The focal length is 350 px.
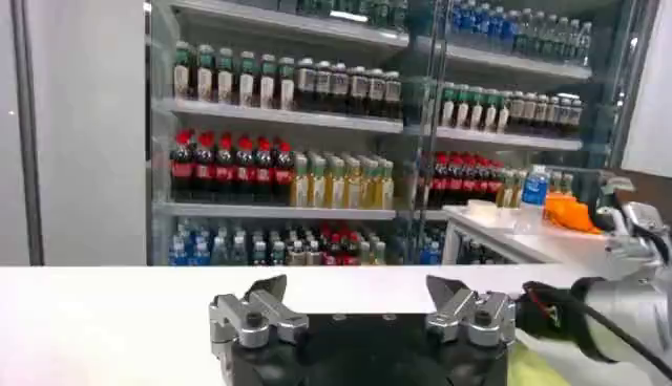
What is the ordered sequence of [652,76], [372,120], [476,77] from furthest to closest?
[652,76] > [476,77] > [372,120]

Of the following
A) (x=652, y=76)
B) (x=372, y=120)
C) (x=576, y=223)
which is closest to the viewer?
(x=576, y=223)

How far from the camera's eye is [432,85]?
4.185 ft

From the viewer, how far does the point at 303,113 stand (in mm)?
1267

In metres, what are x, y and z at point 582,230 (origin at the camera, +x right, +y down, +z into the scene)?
(0.814, 0.109, 1.142)

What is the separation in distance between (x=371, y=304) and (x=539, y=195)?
753mm

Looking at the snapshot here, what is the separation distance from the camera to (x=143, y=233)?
5.693 ft

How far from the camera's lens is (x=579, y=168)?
173.3cm

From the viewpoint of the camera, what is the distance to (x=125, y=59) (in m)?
1.558

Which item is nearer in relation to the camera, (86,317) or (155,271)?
(86,317)

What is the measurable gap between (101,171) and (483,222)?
1.687 meters

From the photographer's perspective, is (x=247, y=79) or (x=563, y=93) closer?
(x=247, y=79)

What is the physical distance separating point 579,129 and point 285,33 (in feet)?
4.820

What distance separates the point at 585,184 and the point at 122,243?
7.585 ft

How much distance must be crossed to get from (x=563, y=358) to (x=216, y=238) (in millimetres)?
1118

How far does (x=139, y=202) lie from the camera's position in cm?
169.6

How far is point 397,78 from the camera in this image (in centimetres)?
139.9

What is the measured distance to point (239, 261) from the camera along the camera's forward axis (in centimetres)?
131.1

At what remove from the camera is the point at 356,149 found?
5.538 feet

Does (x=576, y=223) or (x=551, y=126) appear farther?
(x=551, y=126)

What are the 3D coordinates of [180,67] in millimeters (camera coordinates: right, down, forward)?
(-530, -438, 1162)

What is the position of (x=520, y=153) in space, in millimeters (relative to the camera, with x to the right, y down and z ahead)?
(1039, -249, 1958)

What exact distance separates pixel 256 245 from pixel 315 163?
389 mm
